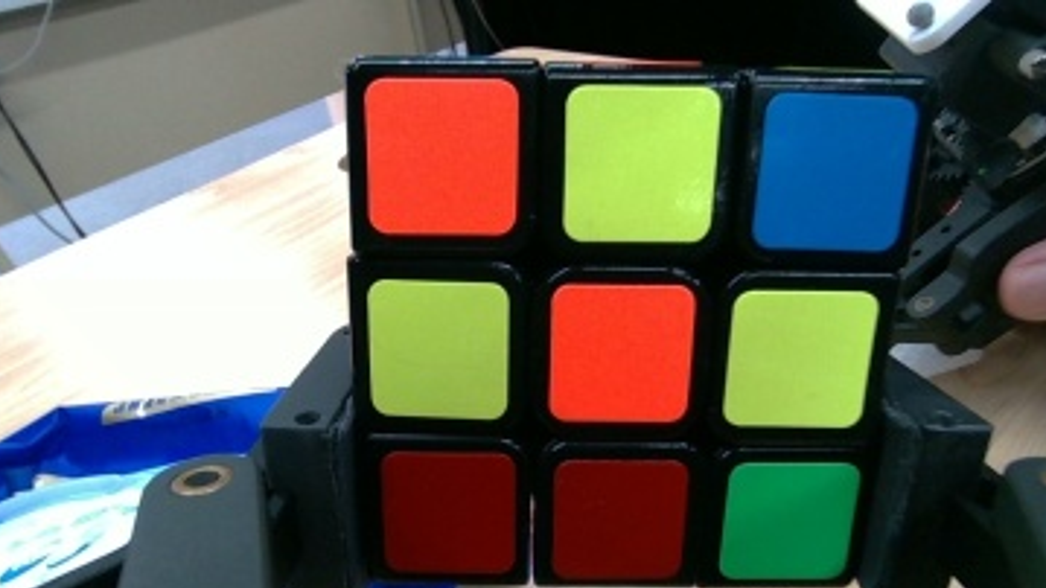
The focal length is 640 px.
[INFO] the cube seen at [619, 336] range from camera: 7.2 cm
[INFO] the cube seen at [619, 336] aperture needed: 6.1 cm
